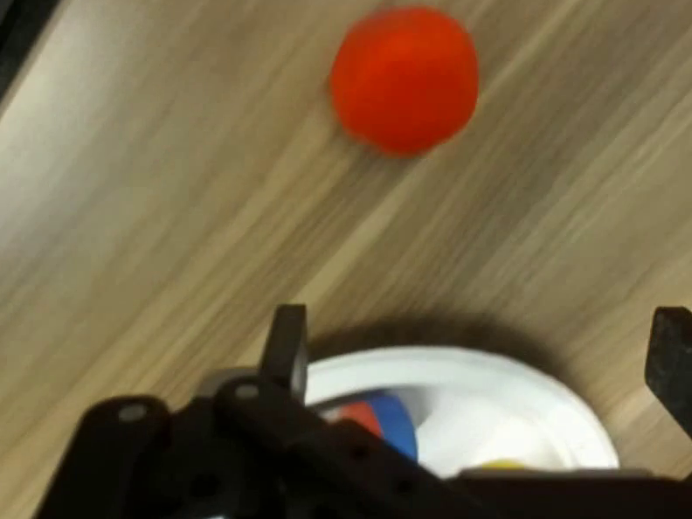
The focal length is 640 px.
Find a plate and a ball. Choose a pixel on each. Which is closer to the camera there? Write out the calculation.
Plate: pixel (531, 410), depth ≈ 26.9 cm
Ball: pixel (405, 81), depth ≈ 17.7 cm
Comparison: 17.7 < 26.9
Closer: ball
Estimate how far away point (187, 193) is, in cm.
23.1
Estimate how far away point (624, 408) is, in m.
0.30
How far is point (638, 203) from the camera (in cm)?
25.4
